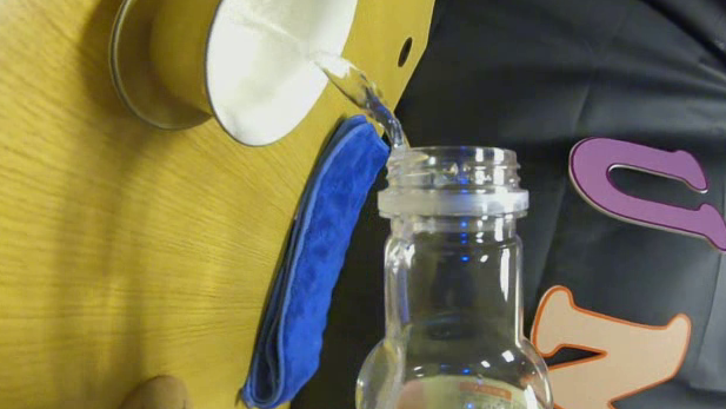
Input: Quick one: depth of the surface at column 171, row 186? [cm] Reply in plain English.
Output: 19.3 centimeters, roughly.
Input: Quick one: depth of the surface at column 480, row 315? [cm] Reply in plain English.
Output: 9.1 centimeters, roughly.
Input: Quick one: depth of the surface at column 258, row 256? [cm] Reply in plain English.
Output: 33.5 centimeters, roughly.
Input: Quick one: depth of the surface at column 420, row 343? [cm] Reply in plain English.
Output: 9.4 centimeters, roughly.
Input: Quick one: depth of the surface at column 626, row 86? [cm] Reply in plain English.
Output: 55.1 centimeters, roughly.
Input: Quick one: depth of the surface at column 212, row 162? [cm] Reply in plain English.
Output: 22.6 centimeters, roughly.
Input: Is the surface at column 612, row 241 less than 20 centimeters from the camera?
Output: No
